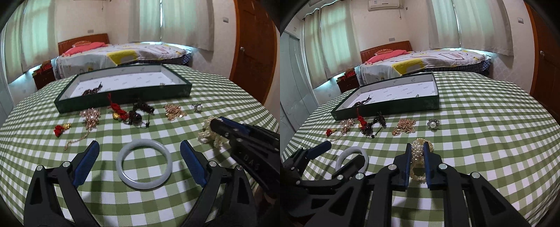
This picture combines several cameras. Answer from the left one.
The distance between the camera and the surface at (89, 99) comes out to 20.4 cm.
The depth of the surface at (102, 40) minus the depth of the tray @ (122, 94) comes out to 204.6 cm.
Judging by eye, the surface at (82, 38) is 181.6 cm from the camera.
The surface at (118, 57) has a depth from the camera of 57.5 cm.
